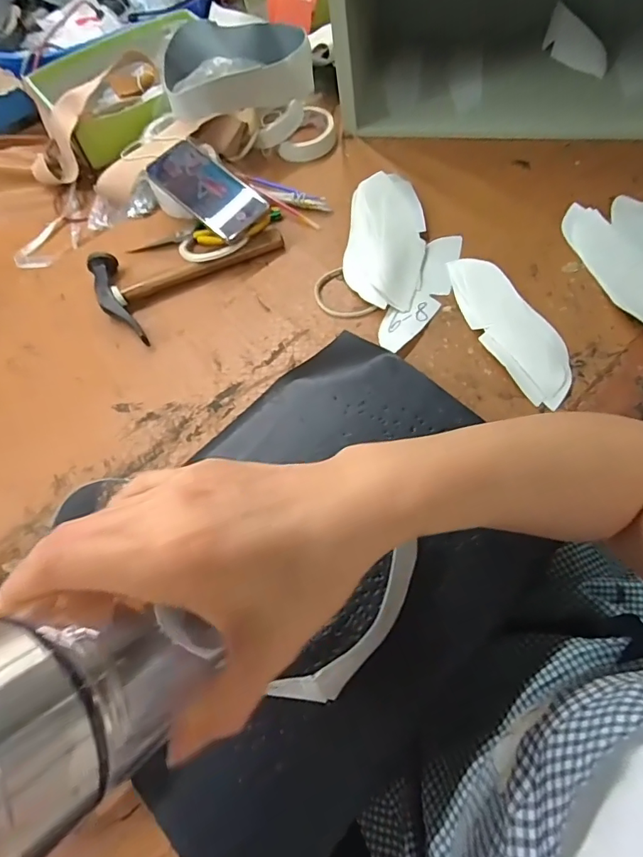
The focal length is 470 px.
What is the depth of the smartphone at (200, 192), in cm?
60.3
